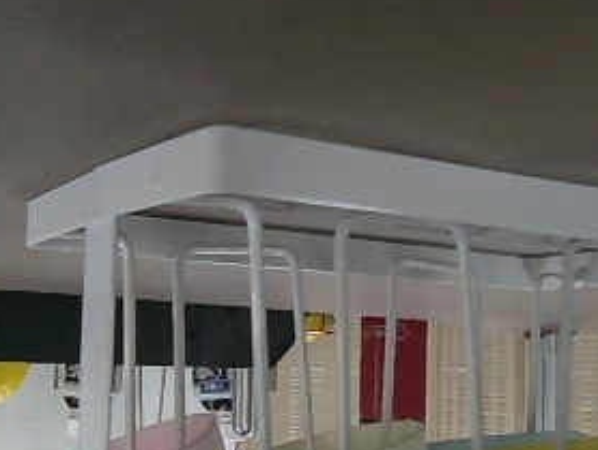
Prompt: Give the depth of the point at (336, 44) relative to the camera.
Response: 160 mm

Prompt: Give the depth of the point at (97, 166) relative to the camera.
Response: 257 mm

Prompt: Give the depth of the point at (328, 97) relative to the camera.
Response: 190 mm

Prompt: Give the depth of the point at (474, 177) relative to the camera.
Response: 243 mm

Prompt: Give the depth of the point at (289, 46) relative to the camera.
Response: 161 mm

Prompt: Give the depth of the point at (513, 173) relative to the camera.
Response: 253 mm

Prompt: How much is the distance from the point at (513, 173) to the point at (474, 177)?
Response: 15 mm

